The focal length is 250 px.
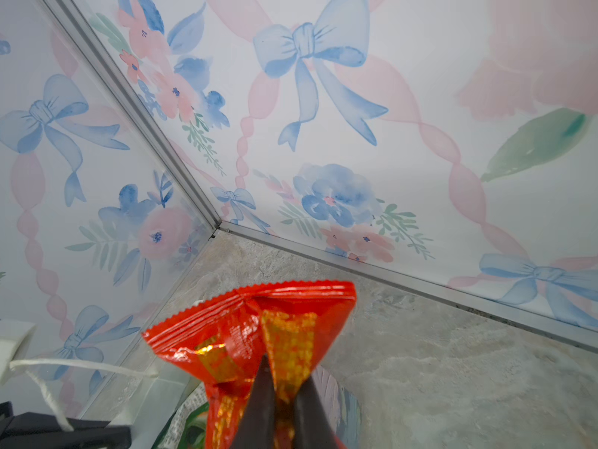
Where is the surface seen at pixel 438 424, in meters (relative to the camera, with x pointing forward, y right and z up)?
(0.341, 0.183, -0.247)

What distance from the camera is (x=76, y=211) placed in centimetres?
45.7

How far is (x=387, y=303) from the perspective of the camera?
0.452 m

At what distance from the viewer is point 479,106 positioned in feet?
0.830

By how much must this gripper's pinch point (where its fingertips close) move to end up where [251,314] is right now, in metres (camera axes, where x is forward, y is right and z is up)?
(0.002, -0.012, 0.018)

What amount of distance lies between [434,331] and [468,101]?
0.315m

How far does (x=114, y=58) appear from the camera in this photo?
1.437ft

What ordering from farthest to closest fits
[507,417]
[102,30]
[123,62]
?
[123,62]
[102,30]
[507,417]

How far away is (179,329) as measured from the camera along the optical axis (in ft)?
0.315

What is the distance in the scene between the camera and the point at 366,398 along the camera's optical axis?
1.235 feet

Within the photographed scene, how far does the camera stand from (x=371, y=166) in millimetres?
359

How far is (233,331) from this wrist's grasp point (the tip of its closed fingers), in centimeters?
2.2

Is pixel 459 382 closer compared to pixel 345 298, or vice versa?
pixel 345 298

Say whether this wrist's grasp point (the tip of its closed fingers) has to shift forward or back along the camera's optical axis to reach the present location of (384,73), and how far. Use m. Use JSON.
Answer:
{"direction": "forward", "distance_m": 0.176}

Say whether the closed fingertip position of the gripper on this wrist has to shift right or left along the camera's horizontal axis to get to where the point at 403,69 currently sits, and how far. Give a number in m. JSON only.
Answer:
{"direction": "right", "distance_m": 0.111}

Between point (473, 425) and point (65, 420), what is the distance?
17.28 inches

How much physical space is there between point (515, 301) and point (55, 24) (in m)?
0.846

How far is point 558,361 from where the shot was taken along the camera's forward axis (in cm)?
35.2

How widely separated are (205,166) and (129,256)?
0.856ft

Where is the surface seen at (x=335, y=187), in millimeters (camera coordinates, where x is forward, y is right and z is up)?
(420, 59, 57)

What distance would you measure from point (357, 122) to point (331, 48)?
0.084 metres

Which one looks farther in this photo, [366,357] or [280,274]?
[280,274]

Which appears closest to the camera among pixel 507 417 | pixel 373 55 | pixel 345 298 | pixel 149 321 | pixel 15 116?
pixel 345 298

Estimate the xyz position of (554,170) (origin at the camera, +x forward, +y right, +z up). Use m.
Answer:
(0.264, 0.252, 0.050)

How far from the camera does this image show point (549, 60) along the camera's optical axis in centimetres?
21.2

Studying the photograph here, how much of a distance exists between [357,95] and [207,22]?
8.28 inches

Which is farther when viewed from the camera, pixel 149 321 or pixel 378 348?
pixel 149 321
